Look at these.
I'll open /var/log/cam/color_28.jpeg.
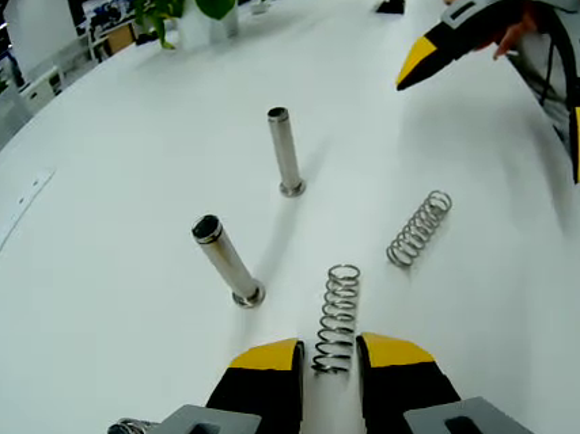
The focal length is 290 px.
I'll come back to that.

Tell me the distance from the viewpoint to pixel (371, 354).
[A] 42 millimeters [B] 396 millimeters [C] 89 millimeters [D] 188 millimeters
C
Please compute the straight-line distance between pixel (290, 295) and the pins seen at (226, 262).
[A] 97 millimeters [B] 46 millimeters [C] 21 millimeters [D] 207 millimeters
B
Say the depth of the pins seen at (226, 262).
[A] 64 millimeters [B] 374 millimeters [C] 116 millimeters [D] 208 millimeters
C
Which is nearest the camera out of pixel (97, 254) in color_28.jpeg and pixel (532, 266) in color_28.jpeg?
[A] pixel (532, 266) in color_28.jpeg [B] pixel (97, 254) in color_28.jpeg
A
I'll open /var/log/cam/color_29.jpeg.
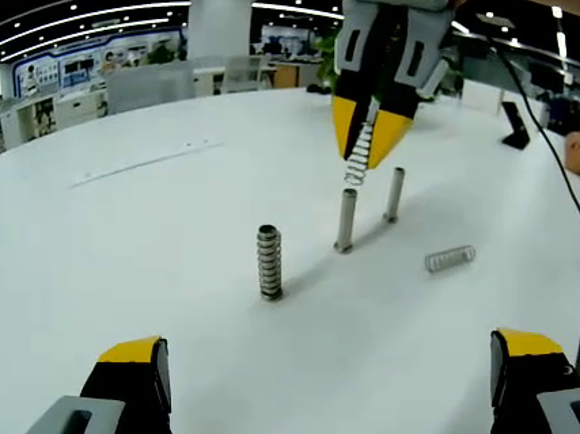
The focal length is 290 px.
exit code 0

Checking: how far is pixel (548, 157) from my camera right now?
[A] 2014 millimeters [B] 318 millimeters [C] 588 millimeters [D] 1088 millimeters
C
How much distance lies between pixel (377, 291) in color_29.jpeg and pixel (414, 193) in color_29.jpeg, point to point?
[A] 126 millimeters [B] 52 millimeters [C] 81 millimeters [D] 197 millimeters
D
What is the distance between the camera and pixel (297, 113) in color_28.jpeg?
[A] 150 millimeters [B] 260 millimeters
B
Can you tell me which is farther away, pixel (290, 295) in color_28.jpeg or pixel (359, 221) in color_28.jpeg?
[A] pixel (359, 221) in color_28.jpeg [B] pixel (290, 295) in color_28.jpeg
A
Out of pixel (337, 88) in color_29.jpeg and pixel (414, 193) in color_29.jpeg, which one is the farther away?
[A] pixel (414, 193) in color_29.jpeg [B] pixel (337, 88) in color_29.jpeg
A
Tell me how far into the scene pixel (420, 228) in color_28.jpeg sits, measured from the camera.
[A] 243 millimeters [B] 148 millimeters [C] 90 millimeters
B
